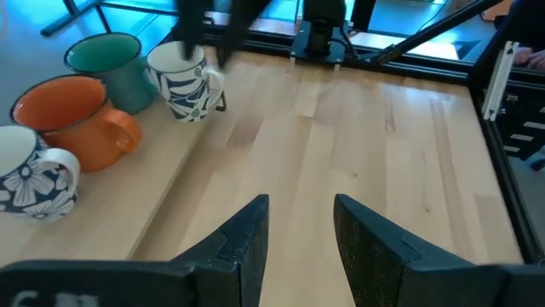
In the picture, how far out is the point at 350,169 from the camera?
1.552ft

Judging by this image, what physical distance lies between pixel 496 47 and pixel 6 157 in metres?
0.816

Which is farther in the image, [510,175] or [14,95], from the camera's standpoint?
[14,95]

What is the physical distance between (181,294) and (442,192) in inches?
19.85

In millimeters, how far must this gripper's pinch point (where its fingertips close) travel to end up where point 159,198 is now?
320

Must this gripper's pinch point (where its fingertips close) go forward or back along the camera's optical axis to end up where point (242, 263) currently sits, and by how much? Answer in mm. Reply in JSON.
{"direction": "back", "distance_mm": 50}

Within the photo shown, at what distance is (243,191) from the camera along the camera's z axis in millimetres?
438

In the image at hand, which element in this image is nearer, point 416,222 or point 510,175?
point 416,222

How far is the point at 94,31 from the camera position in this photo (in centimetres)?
233.5

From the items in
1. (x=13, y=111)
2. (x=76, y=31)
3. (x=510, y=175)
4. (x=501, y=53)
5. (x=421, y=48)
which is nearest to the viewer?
(x=13, y=111)

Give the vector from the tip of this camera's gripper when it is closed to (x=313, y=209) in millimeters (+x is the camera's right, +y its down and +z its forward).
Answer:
(49, 62, 313)

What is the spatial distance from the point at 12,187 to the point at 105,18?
2.766 meters

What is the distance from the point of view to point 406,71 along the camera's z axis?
2.098 feet

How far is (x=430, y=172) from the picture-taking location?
0.473 meters

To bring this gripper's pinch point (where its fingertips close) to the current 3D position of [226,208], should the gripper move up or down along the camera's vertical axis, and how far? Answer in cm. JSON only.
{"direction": "down", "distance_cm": 6.0}

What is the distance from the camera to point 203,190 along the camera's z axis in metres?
0.437

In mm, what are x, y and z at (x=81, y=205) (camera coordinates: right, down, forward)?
(-260, 65, 367)

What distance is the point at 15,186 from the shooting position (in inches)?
11.04

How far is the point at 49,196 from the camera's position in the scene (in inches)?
12.45

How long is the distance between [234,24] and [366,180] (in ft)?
1.108

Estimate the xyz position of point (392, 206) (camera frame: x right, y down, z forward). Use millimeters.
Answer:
(185, 79, 430)

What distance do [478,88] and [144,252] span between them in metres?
0.740

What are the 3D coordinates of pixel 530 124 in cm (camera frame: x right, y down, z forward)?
(60.6, -7.7, 64.8)

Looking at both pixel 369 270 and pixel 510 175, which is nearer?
pixel 369 270

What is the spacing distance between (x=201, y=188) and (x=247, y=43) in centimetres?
41.9

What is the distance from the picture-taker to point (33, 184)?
0.965 feet

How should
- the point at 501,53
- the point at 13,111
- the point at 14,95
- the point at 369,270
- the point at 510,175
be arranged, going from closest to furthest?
1. the point at 369,270
2. the point at 13,111
3. the point at 510,175
4. the point at 501,53
5. the point at 14,95
